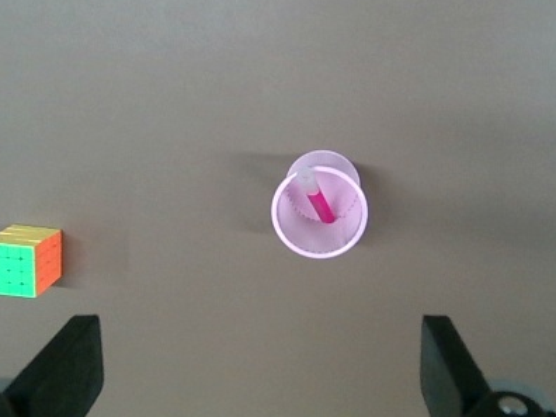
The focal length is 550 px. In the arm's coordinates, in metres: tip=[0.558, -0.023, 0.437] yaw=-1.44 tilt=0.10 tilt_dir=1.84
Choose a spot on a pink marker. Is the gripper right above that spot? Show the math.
Pink marker: pixel (306, 177)
Going straight down, the gripper lands at: (322, 166)
Gap right in the image ≈ -0.012 m
Gap up in the image ≈ -0.001 m
Image right, in the arm's axes = (cos(yaw), sin(yaw)) = (cos(-1.44), sin(-1.44)) = (0.130, -0.991)
Image up, in the arm's axes = (-sin(yaw), cos(yaw)) = (0.991, 0.130)
Move = gap right × image right + gap up × image up = -0.012 × (0.130, -0.991) + (-0.001) × (0.991, 0.130) = (-0.003, 0.012) m
Target = tip + move = (0.558, -0.023) + (-0.003, 0.012) = (0.555, -0.011) m
Distance to move = √((-0.003)² + 0.012²) = 0.012 m
Lined up (within 0.02 m)? 0.012 < 0.02, so yes
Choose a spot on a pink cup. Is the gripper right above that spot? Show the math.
Pink cup: pixel (312, 237)
Going straight down, the gripper lands at: (322, 166)
Gap right in the image ≈ -0.012 m
Gap up in the image ≈ -0.074 m
Image right, in the arm's axes = (cos(yaw), sin(yaw)) = (cos(-1.44), sin(-1.44)) = (0.130, -0.991)
Image up, in the arm's axes = (-sin(yaw), cos(yaw)) = (0.991, 0.130)
Move = gap right × image right + gap up × image up = -0.012 × (0.130, -0.991) + (-0.074) × (0.991, 0.130) = (-0.075, 0.002) m
Target = tip + move = (0.558, -0.023) + (-0.075, 0.002) = (0.483, -0.021) m
Distance to move = √((-0.075)² + 0.002²) = 0.075 m
Lined up (within 0.02 m)? 0.075 ≥ 0.02, so no
